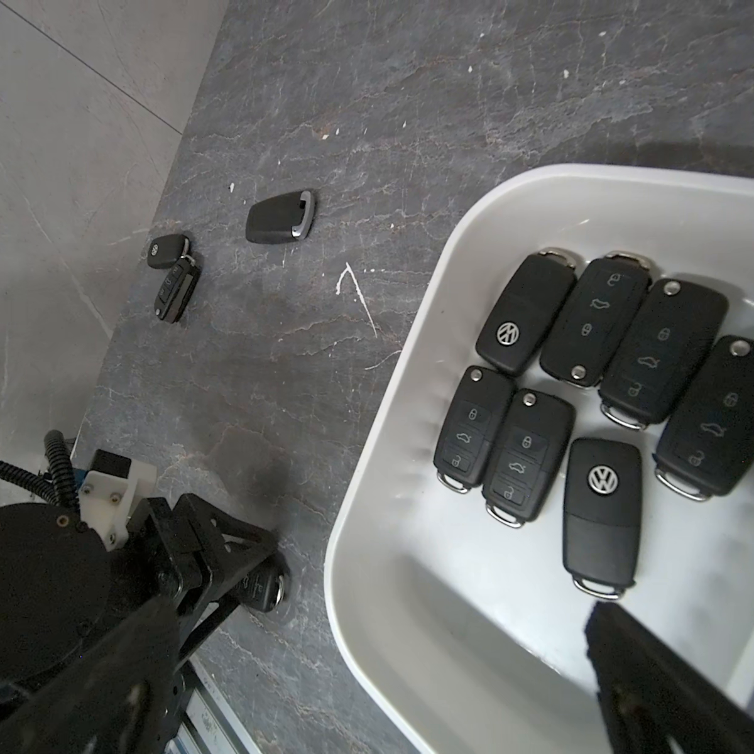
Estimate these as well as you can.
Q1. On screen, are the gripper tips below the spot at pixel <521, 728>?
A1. No.

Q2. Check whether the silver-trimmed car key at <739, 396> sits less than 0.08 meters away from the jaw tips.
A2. No.

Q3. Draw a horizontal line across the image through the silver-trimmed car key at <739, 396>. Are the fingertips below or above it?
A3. Below.

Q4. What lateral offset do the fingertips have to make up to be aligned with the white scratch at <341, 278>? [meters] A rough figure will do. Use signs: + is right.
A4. -0.04

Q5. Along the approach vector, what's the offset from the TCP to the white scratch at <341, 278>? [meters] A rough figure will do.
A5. 0.28

